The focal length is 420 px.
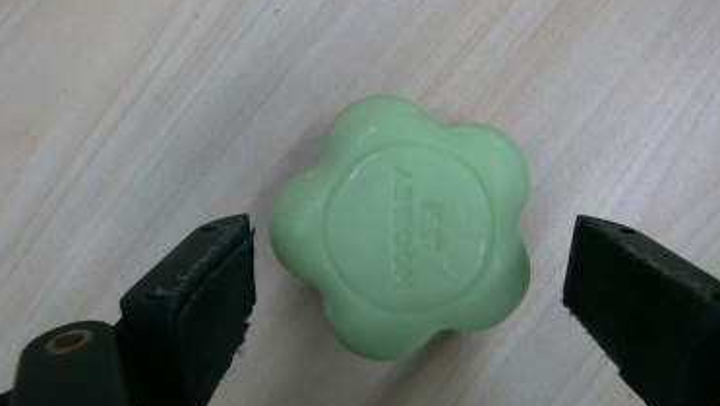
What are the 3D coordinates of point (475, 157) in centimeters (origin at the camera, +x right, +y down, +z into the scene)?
(2.6, -1.0, 9.6)

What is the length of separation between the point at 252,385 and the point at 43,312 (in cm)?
6.9

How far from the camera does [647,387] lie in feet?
0.229

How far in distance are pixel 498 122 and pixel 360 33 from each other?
0.167 ft

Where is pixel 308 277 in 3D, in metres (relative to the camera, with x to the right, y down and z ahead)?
(-0.012, 0.017, 0.098)

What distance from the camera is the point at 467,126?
3.91 inches

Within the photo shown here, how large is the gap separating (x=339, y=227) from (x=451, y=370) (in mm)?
65

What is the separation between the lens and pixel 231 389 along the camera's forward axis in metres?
0.129

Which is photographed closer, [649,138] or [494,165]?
[494,165]

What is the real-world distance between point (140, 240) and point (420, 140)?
0.306 feet

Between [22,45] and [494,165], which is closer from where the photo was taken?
[494,165]

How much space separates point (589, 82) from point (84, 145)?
0.159m

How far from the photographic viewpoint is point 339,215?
0.094 m

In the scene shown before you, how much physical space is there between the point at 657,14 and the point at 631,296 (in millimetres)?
104

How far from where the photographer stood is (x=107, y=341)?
0.062m

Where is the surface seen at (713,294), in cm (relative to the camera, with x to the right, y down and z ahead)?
(5.3, 1.4, 6.1)

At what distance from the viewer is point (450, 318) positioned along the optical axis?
0.095 metres

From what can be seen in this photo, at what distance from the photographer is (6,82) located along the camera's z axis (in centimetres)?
13.5

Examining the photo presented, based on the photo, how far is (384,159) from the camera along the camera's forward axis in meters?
0.095

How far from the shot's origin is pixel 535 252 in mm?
128

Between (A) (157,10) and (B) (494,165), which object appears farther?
(A) (157,10)
